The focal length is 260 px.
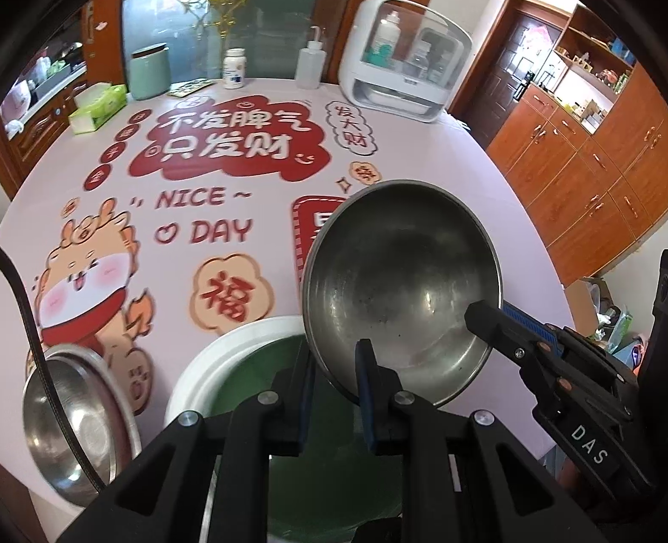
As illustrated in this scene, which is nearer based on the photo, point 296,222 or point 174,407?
point 174,407

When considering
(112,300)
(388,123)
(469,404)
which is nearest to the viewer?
(112,300)

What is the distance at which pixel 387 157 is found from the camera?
1.384 feet

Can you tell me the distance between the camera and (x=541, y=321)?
0.324 metres

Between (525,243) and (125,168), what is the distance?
0.718m

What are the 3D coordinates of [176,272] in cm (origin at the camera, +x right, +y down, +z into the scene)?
(-16.2, 0.0, 23.5)

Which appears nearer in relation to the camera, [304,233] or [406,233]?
[406,233]

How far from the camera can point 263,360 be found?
18.1 cm

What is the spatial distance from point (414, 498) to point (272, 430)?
0.152ft

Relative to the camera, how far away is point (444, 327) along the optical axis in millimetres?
140

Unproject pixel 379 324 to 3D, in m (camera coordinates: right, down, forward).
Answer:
(0.025, 0.029, 0.140)

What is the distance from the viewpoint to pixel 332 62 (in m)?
0.531

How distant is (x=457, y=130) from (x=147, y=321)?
2.639ft

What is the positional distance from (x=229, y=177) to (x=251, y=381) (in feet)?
0.870

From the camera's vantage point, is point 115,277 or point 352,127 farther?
point 352,127

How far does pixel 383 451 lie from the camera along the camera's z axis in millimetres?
63

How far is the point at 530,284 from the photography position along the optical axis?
35.8 cm

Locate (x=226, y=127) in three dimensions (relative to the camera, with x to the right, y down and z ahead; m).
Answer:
(-0.185, -0.251, 0.377)

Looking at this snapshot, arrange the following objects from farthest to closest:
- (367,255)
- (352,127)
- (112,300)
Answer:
(352,127) > (112,300) > (367,255)

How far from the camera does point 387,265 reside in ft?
0.463

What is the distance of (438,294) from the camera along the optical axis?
144 mm

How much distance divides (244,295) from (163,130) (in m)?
0.375

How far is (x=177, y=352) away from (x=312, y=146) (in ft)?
1.153
